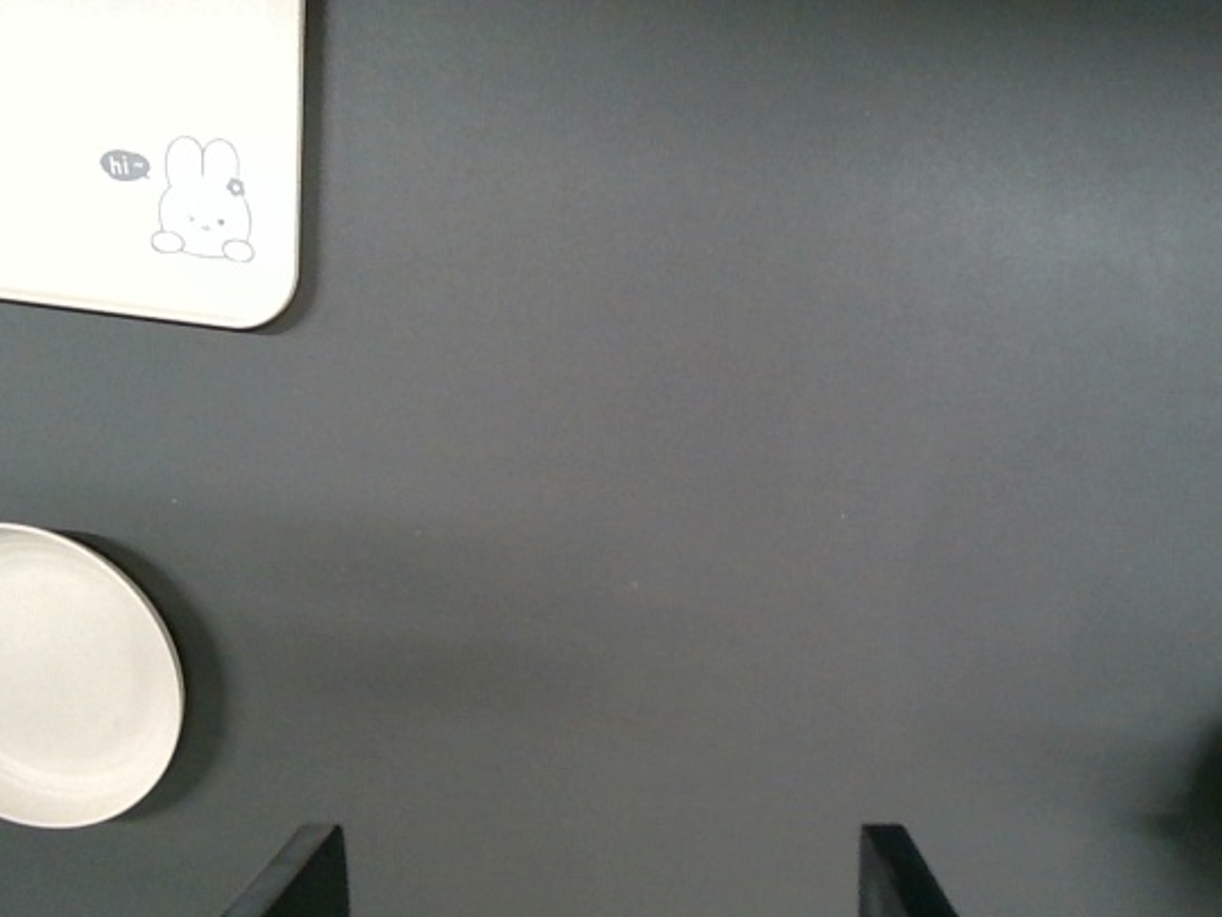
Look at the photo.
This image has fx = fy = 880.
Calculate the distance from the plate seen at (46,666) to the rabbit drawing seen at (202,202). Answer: approx 310 mm
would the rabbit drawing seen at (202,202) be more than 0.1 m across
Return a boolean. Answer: False
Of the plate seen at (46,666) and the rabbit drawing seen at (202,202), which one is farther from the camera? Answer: The plate, by depth.
